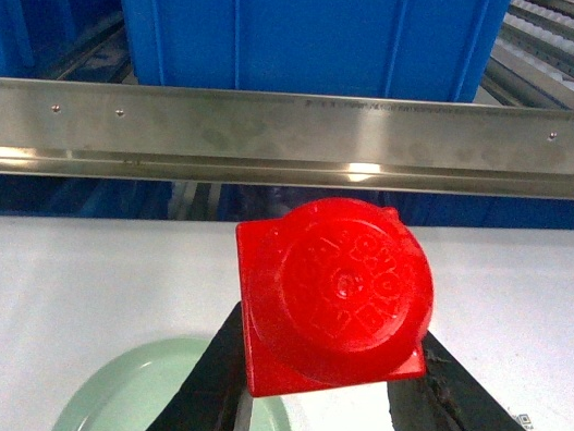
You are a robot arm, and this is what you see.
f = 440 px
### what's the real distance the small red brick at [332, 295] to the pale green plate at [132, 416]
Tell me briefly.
About 0.347 metres apart.

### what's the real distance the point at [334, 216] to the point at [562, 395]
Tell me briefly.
About 0.442 metres apart.

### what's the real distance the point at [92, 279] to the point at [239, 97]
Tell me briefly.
About 0.240 metres apart.

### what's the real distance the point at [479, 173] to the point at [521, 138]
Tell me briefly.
About 0.051 metres apart.

